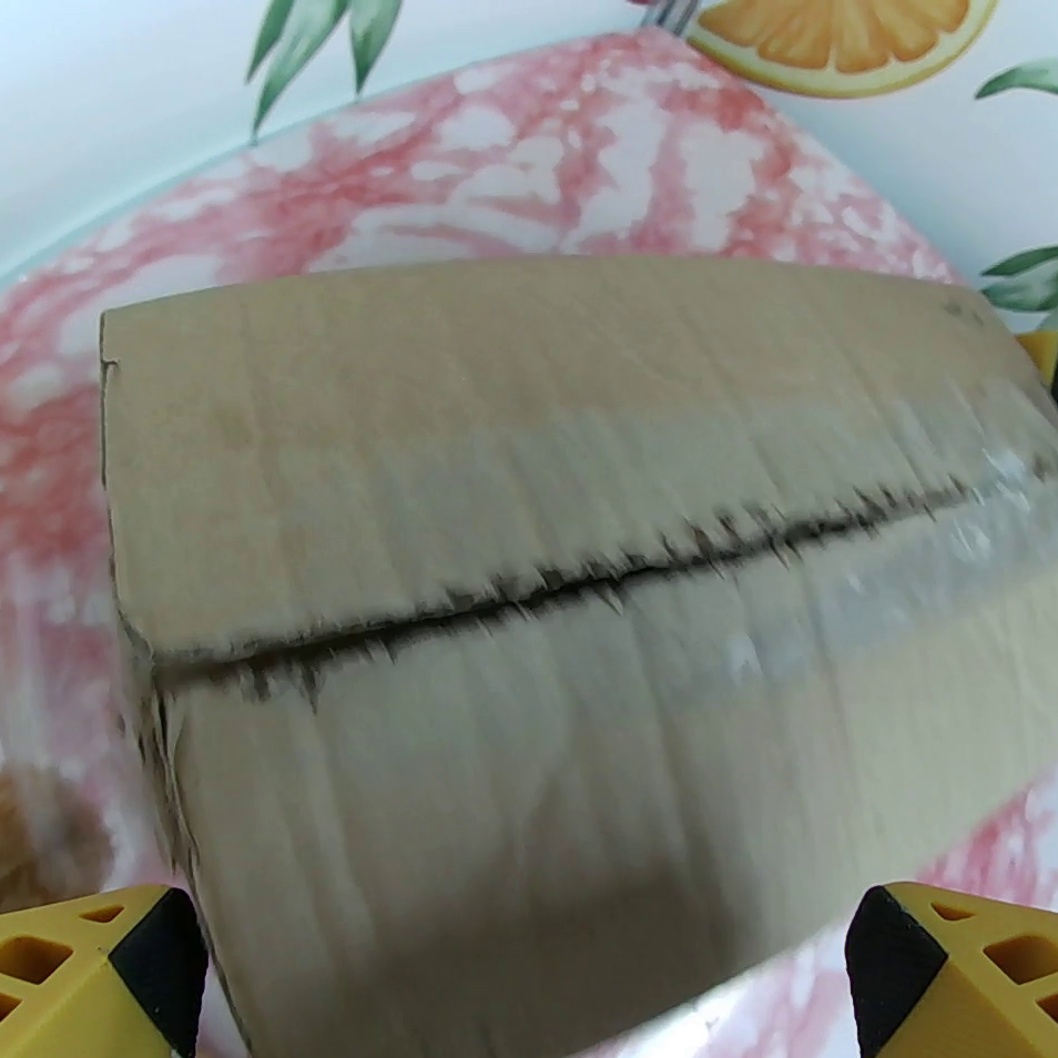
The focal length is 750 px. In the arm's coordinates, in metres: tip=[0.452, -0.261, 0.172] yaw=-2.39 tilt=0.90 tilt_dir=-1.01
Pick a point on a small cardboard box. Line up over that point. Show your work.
Small cardboard box: at (579, 621)
Going straight down, the gripper lands at: (482, 916)
Offset right in the picture ≈ 0.013 m
Offset up in the picture ≈ 0.042 m
Picture right, in the arm's axes = (cos(yaw), sin(yaw)) = (cos(-2.39), sin(-2.39)) = (-0.731, -0.683)
Picture up, in the arm's axes = (-sin(yaw), cos(yaw)) = (0.683, -0.731)
Move = offset right × picture right + offset up × picture up = 0.013 × (-0.731, -0.683) + 0.042 × (0.683, -0.731) = (0.019, -0.040) m
Goal = tip + move = (0.452, -0.261) + (0.019, -0.040) = (0.471, -0.301) m
Length of the move = √(0.019² + (-0.040)²) = 0.044 m
Lined up before moving (within 0.02 m)? 0.044 ≥ 0.02, so no
